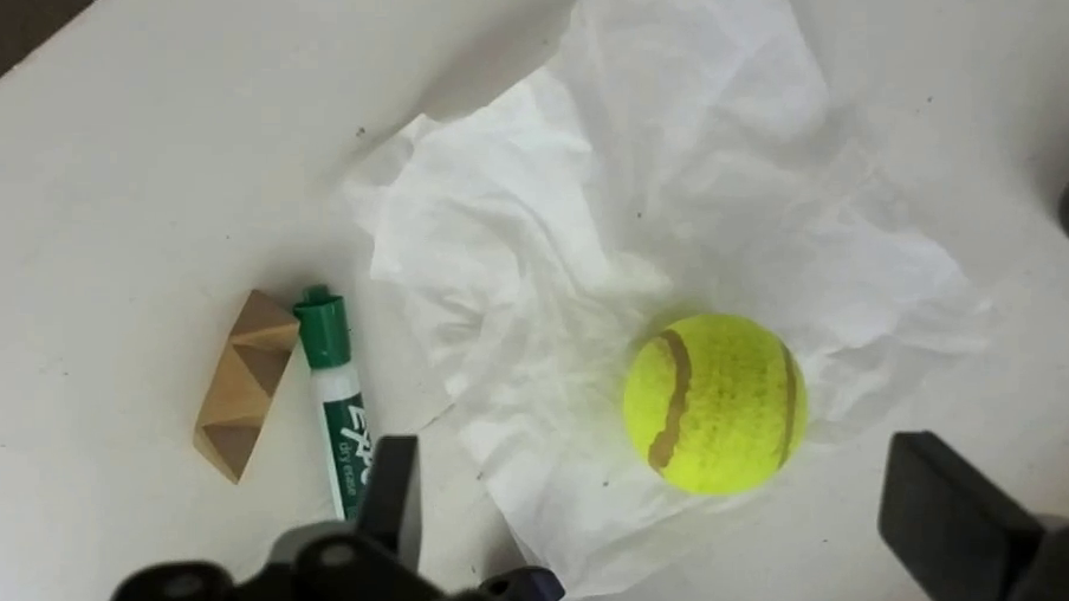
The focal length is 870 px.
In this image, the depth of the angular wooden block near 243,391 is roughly twenty-nine centimetres.
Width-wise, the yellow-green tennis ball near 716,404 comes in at six centimetres.
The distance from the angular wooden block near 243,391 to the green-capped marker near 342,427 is four centimetres.
